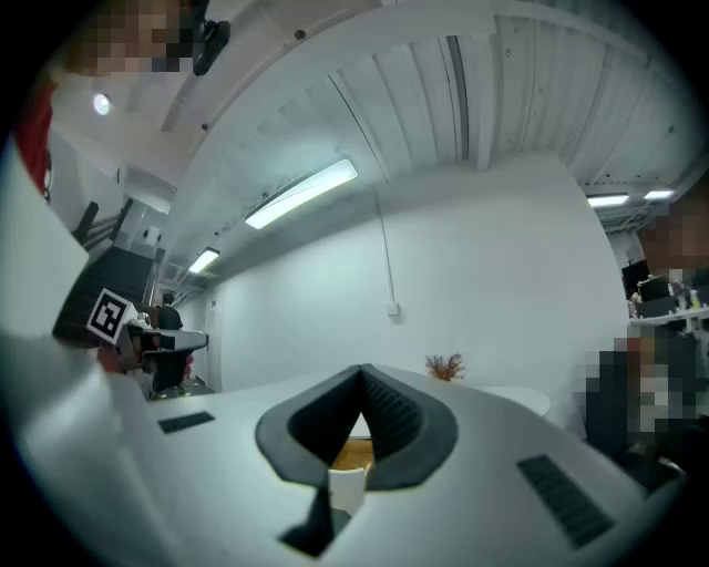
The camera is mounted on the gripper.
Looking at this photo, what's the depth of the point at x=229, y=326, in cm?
About 227cm.
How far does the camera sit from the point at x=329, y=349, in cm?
I'd say 139cm.
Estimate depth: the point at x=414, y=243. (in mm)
1286mm.
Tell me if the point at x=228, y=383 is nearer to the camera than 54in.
no
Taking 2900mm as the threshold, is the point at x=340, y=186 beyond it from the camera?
no
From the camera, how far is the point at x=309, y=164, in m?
I'd say 1.32m.
